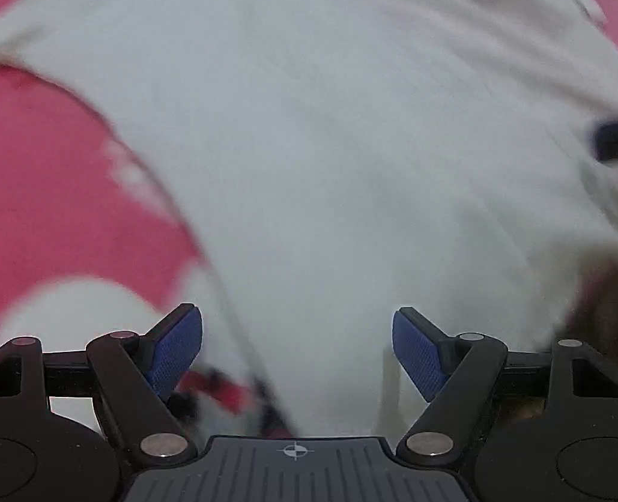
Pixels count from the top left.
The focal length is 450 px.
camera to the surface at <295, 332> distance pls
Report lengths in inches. It's about 6.6 in away.
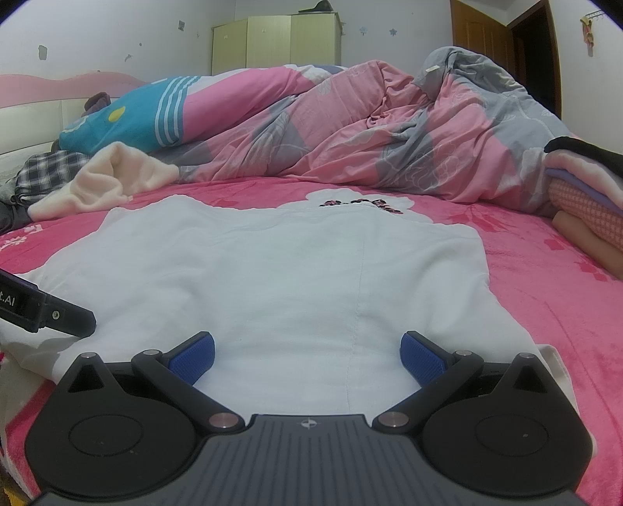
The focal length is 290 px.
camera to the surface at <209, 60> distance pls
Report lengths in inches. It's about 73.5 in away.
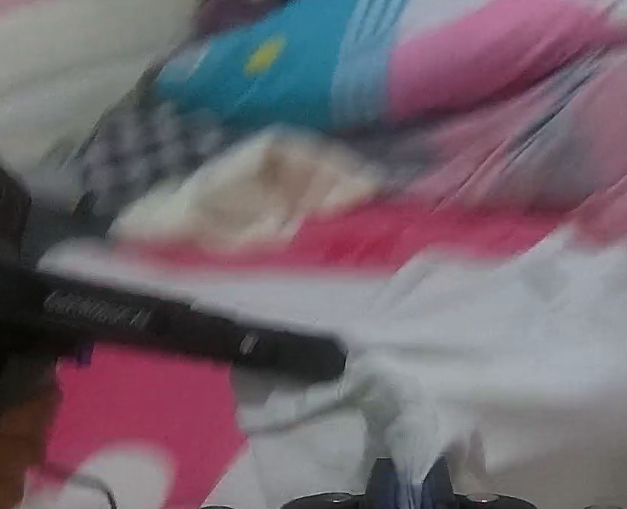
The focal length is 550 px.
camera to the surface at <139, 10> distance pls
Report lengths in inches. It's about 50.6 in away.
